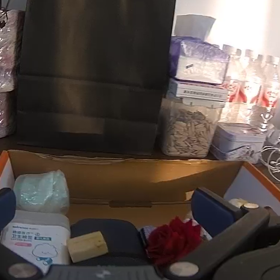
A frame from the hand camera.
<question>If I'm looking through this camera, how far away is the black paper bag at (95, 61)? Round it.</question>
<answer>Roughly 44 cm.</answer>
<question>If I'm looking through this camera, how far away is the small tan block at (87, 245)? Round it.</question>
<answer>Roughly 22 cm.</answer>
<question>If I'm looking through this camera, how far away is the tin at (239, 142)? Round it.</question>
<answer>Roughly 52 cm.</answer>
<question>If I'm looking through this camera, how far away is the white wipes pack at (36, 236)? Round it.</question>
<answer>Roughly 22 cm.</answer>
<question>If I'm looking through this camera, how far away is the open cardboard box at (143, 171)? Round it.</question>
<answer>Roughly 35 cm.</answer>
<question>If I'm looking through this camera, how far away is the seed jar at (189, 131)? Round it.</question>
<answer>Roughly 51 cm.</answer>
